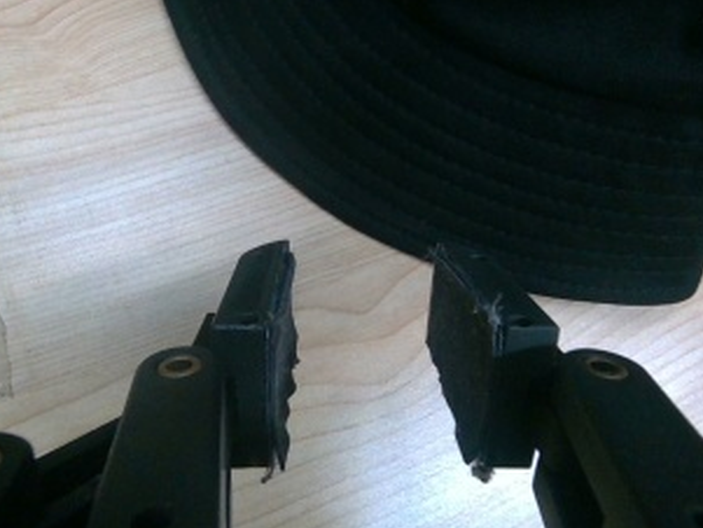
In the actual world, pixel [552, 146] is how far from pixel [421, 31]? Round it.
6 centimeters.
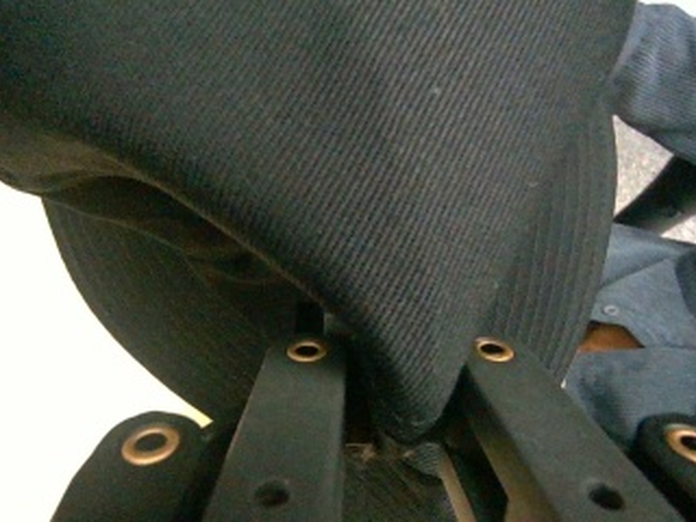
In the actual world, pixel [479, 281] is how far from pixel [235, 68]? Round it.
5 centimeters.
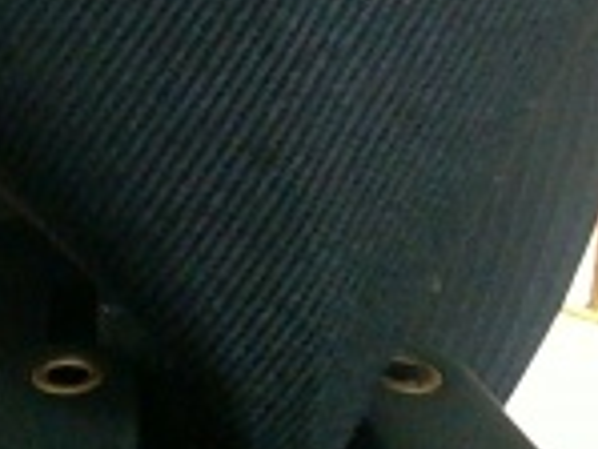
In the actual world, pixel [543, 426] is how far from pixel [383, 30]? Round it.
30 centimeters.
